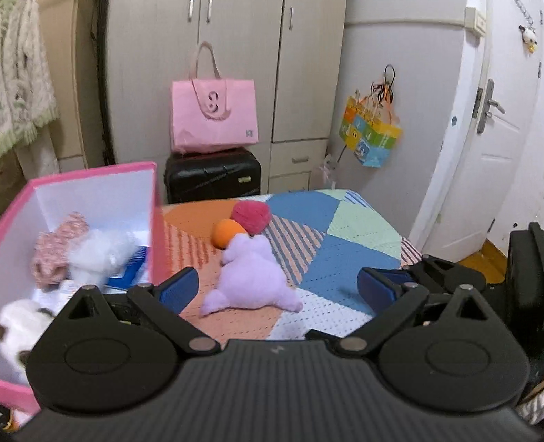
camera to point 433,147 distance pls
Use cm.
The depth is 75.6 centimeters.
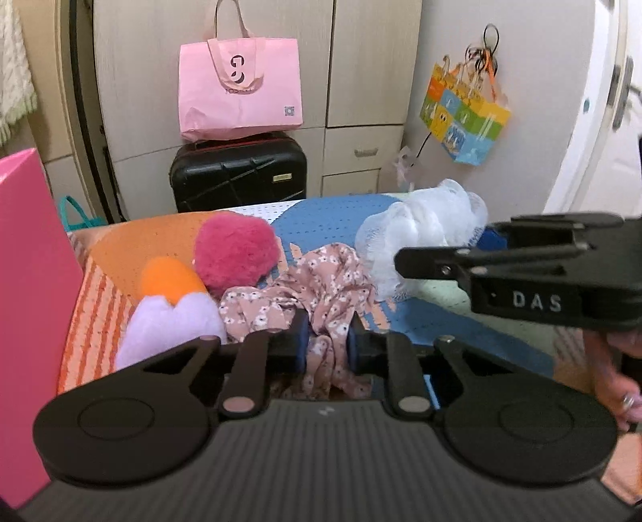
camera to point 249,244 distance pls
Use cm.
The depth is 18.5 centimeters.
